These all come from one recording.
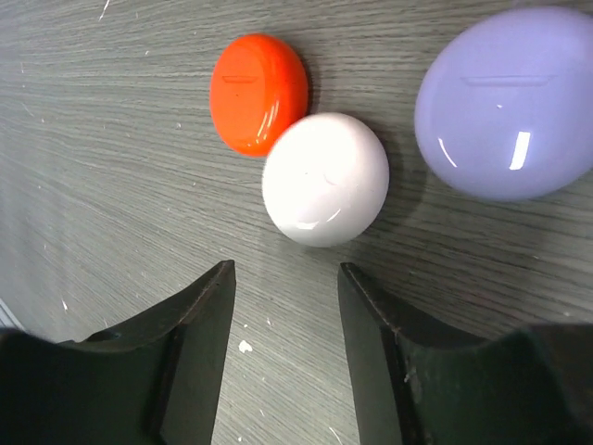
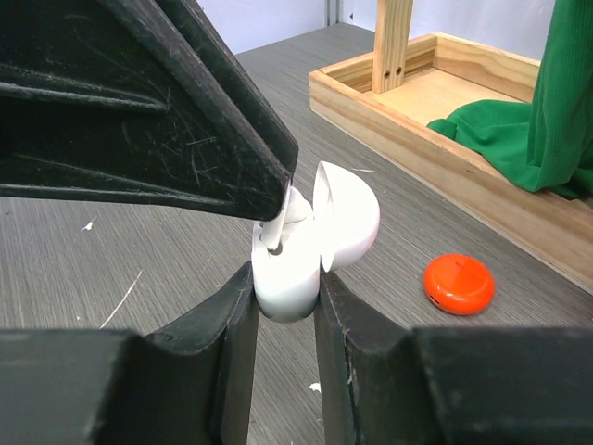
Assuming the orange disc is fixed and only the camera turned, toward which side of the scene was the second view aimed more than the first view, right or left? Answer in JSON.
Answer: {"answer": "left"}
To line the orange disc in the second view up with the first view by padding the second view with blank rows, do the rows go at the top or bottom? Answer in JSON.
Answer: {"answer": "bottom"}
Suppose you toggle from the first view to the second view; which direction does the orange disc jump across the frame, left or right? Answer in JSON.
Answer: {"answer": "right"}
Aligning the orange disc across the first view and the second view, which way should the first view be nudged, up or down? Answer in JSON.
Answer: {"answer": "down"}
